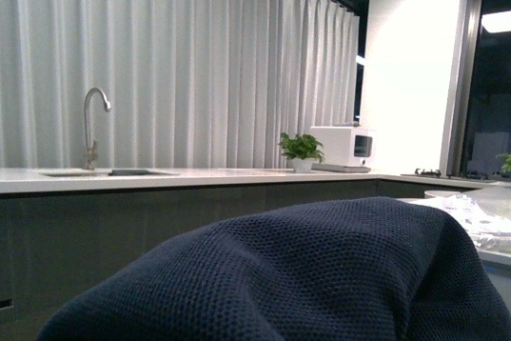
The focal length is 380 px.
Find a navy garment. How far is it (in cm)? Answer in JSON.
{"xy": [228, 320], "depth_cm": 6.1}
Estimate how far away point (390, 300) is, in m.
0.08
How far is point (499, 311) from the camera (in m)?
0.10
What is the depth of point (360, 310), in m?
0.07
